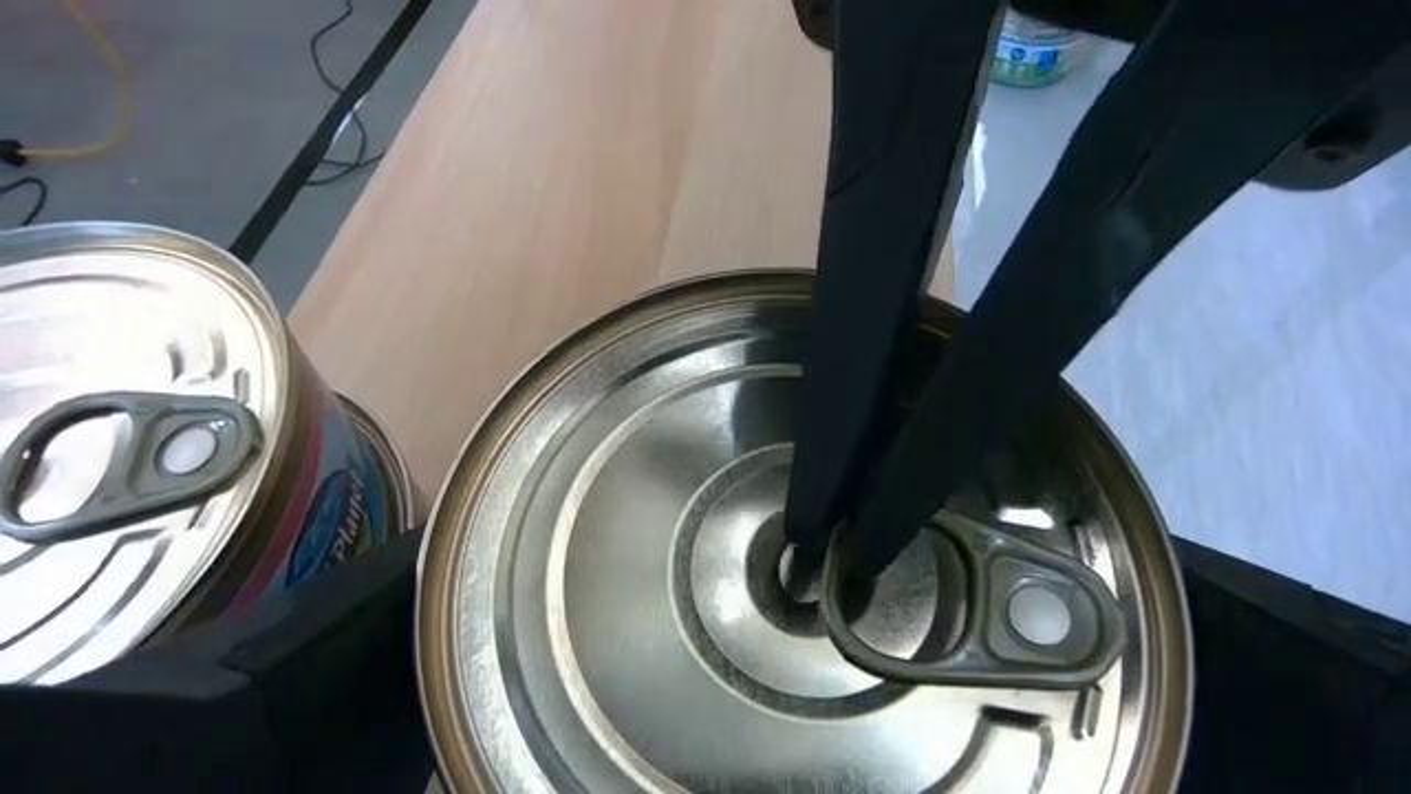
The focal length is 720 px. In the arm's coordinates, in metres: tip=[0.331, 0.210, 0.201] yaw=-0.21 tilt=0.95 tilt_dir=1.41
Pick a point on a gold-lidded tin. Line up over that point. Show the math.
Gold-lidded tin: at (770, 576)
Spot straight below the gripper: (778, 530)
Error right in the image ≈ -0.002 m
Error up in the image ≈ -0.017 m
Image right, in the arm's axes = (cos(yaw), sin(yaw)) = (cos(-0.21), sin(-0.21)) = (0.978, -0.208)
Image up, in the arm's axes = (-sin(yaw), cos(yaw)) = (0.208, 0.978)
Move = error right · image right + error up · image up = -0.002 · (0.978, -0.208) + (-0.017) · (0.208, 0.978) = (-0.005, -0.016) m
Target = tip + move = (0.331, 0.210) + (-0.005, -0.016) = (0.326, 0.194) m
Length of the move = √((-0.005)² + (-0.016)²) = 0.017 m
Lined up before moving (within 0.02 m)? 0.017 < 0.02, so yes
